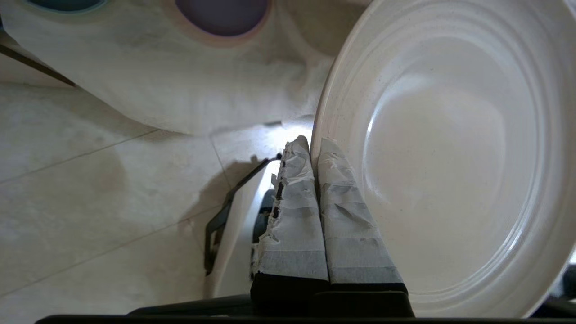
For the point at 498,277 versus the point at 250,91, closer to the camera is the point at 498,277.
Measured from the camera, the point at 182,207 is 104.6 centimeters away.
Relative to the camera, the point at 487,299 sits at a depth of 17.5 centimeters.
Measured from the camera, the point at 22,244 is 90.7 centimeters away.
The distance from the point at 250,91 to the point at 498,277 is 61.4 centimeters.
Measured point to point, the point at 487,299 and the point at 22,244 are 121.7 centimeters apart.
